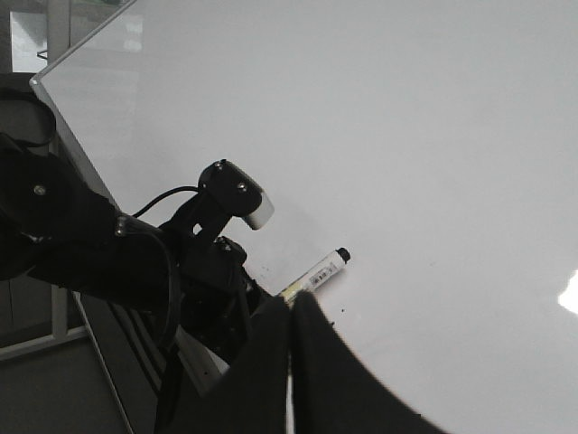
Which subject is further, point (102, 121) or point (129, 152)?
point (102, 121)

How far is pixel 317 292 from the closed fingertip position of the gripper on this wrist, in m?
0.290

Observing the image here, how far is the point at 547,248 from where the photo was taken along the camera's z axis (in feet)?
1.157

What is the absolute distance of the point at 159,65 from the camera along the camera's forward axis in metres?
0.685

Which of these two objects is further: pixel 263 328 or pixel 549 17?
pixel 549 17

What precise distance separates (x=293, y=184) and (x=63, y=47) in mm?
607

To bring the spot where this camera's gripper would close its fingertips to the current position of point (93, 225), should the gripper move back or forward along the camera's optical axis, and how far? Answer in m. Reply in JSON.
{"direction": "forward", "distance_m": 0.131}

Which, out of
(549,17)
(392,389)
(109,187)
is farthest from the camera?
(109,187)

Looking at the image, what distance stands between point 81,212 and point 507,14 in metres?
0.473

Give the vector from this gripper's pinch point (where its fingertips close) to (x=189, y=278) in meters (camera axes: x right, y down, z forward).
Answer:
(-0.068, 0.014, 0.169)

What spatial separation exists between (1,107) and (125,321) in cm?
50.1

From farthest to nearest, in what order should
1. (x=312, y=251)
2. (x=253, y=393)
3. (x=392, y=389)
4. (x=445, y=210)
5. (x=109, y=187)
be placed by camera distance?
1. (x=109, y=187)
2. (x=312, y=251)
3. (x=445, y=210)
4. (x=392, y=389)
5. (x=253, y=393)

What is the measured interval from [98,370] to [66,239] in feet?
4.047

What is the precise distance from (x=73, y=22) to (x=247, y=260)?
2.118 ft

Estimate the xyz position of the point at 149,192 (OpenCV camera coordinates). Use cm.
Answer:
(-17.7, -1.9, 54.9)

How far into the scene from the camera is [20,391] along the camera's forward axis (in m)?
1.186

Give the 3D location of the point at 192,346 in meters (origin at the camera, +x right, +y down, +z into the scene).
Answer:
(-0.094, 0.131, 0.419)

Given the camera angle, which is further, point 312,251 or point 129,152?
point 129,152

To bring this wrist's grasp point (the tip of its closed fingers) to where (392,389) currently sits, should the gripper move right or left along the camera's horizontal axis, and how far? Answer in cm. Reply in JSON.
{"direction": "right", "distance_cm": 7.6}

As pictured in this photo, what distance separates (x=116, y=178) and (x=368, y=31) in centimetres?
37.4

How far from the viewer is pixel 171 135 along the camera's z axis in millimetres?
591

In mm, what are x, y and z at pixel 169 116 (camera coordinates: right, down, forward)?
(-170, -126, 612)

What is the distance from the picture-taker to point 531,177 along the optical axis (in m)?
0.386

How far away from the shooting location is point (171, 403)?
606mm

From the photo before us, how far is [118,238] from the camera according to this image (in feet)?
0.862

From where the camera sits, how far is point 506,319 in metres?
0.337

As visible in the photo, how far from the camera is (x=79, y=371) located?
4.194 feet
